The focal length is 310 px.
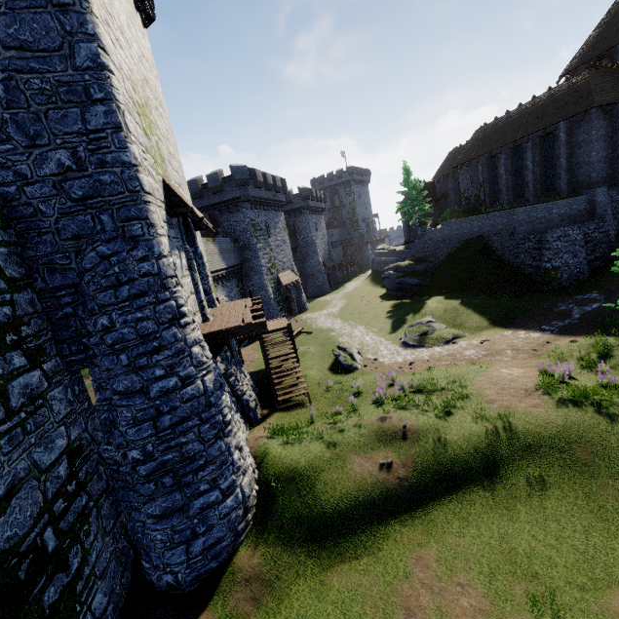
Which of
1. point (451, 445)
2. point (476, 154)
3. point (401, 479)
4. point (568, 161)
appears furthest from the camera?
point (476, 154)

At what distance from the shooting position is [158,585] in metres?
8.01

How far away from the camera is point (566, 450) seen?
9746 millimetres

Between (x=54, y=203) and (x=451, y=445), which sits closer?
(x=54, y=203)

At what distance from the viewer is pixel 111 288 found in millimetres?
7552

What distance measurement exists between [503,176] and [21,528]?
39.2 metres

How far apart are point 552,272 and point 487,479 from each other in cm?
1947

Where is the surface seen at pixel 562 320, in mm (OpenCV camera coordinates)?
(15262, 641, 18755)

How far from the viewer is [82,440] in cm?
783

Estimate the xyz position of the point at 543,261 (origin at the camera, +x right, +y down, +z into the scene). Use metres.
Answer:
(17.59, -3.60, 23.43)

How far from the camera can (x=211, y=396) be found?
333 inches

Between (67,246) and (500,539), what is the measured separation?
13157mm

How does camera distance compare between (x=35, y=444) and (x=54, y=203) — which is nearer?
(x=35, y=444)

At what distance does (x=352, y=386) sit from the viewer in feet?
55.7

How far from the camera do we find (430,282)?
36.3m

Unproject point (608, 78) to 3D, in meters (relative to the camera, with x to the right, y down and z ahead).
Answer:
(22.70, -17.53, 23.64)

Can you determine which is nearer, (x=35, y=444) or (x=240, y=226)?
(x=35, y=444)

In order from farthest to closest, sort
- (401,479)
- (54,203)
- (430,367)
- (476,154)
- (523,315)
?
(476,154) > (523,315) > (430,367) > (401,479) > (54,203)

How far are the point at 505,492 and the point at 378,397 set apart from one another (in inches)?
226

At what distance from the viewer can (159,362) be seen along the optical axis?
781 centimetres

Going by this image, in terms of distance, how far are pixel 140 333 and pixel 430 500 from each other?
9.53 metres

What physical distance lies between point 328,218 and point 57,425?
228 feet

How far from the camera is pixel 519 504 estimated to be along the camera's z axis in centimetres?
890
